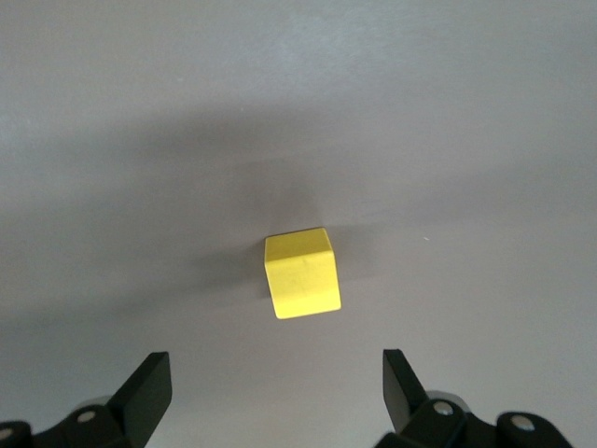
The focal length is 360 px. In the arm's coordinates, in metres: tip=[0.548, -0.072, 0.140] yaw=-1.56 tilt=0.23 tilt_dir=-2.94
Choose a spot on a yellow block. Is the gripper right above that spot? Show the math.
Yellow block: at (299, 257)
Spot straight below the gripper: (277, 261)
Error right in the image ~ 0.016 m
Error up in the image ~ 0.004 m
Image right, in the arm's axes = (cos(yaw), sin(yaw)) = (cos(-1.56), sin(-1.56)) = (0.011, -1.000)
Image up, in the arm's axes = (-sin(yaw), cos(yaw)) = (1.000, 0.011)
Move = error right * image right + error up * image up = 0.016 * (0.011, -1.000) + 0.004 * (1.000, 0.011) = (0.004, -0.016) m
New position = tip + move = (0.548, -0.072) + (0.004, -0.016) = (0.552, -0.088) m
Length of the move = sqrt(0.004**2 + (-0.016)**2) = 0.016 m
Lined up (within 0.02 m)? 0.016 < 0.02, so yes
